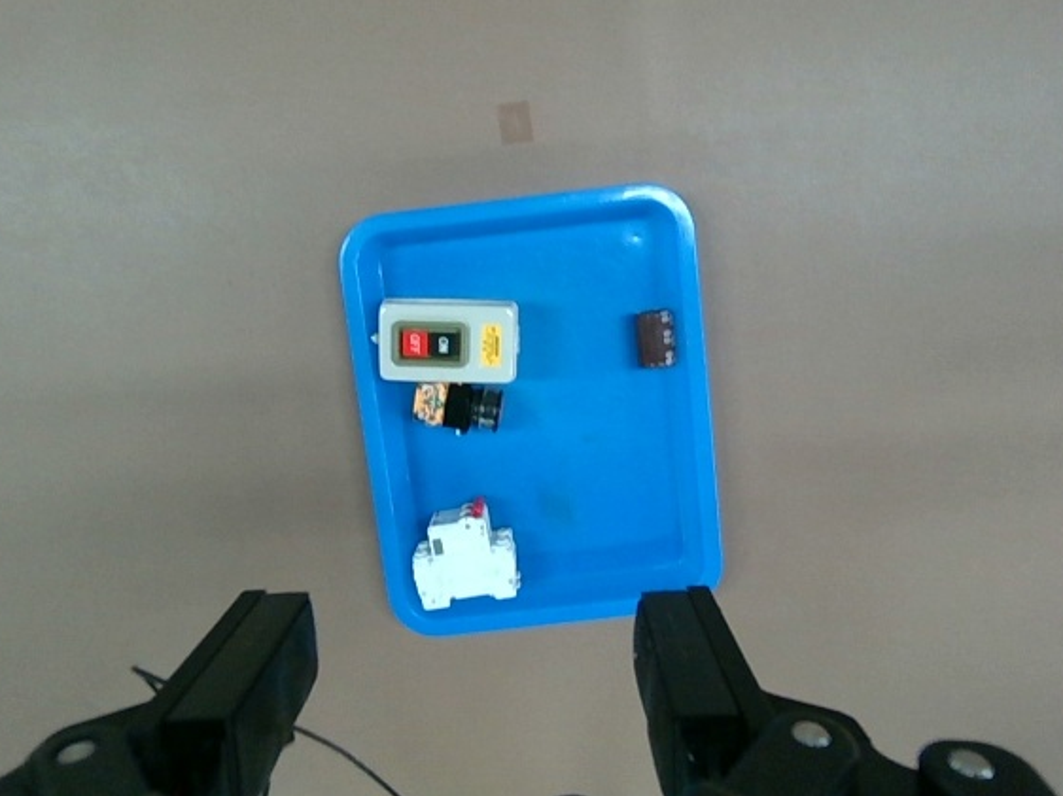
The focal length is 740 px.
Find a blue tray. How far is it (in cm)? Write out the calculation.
Pixel: (598, 471)
Edge pixels: (511, 201), (559, 620)
Size in pixels = √((559 - 511)² + (620 - 201)²) = 422 px
Actual size ≈ 32.6 cm
Depth = focal length · actual size / size in pixels = 740 · 32.6 / 422 = 57.2 cm
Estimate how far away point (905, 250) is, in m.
0.57
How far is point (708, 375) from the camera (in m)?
0.58
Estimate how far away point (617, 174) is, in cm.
56.0
